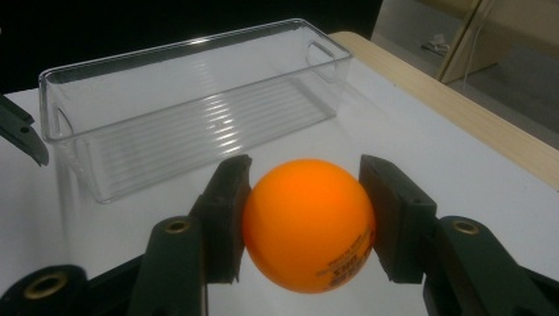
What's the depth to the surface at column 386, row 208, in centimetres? It's about 8 cm away.
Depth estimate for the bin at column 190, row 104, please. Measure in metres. Estimated at 0.22 m.
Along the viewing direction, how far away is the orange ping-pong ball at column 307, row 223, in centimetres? 7 cm.
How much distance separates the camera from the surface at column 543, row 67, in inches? That's 70 in.
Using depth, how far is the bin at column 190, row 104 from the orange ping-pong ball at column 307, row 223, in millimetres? Somewhere around 171 mm.
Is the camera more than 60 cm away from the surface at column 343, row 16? Yes
